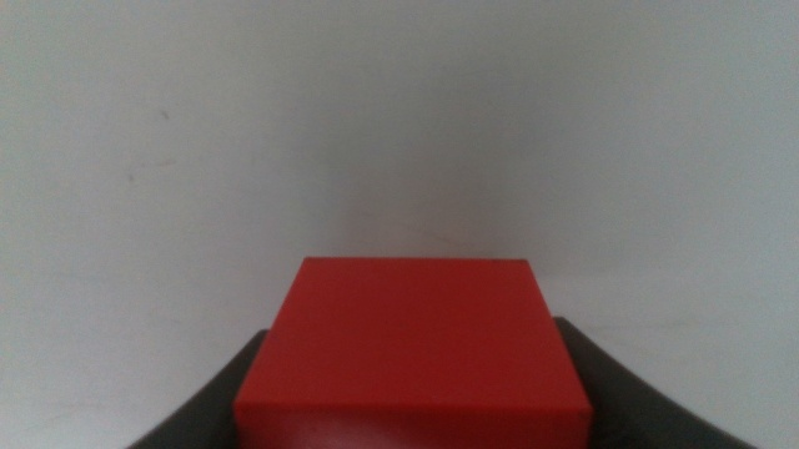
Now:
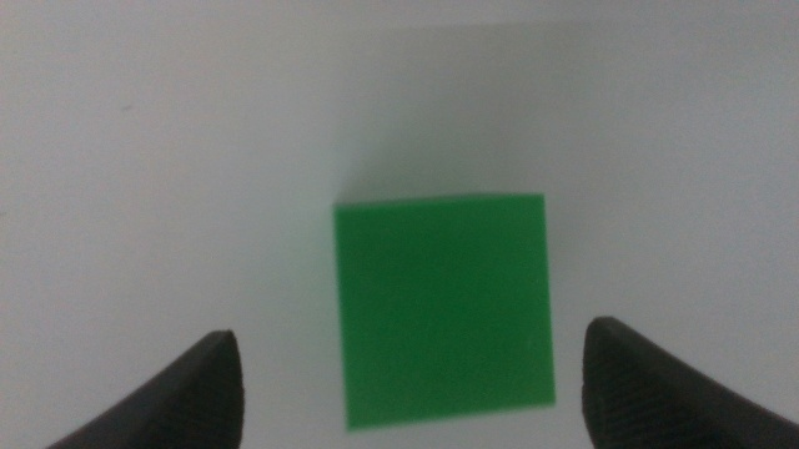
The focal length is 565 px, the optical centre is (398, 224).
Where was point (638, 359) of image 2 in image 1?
on the gripper
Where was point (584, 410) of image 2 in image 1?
on the gripper
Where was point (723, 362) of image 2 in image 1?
out of view
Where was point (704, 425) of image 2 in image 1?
on the gripper
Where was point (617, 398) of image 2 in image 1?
on the gripper
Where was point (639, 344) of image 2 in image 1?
on the gripper
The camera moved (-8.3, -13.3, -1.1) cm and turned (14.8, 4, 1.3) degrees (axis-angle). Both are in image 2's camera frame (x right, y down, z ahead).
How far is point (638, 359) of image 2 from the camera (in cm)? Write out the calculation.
Match in image 1: it moves with the camera, so can't triangulate
Estimated depth ≈ 9.6 cm
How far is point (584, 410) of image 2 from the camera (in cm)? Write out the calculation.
Match in image 1: it moves with the camera, so can't triangulate
Estimated depth ≈ 12.0 cm
